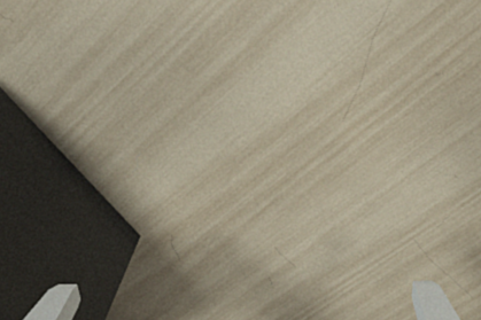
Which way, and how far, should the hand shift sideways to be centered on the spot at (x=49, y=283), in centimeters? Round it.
It's 4 cm to the left.
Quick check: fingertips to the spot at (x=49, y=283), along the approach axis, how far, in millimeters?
Approx. 7 mm.
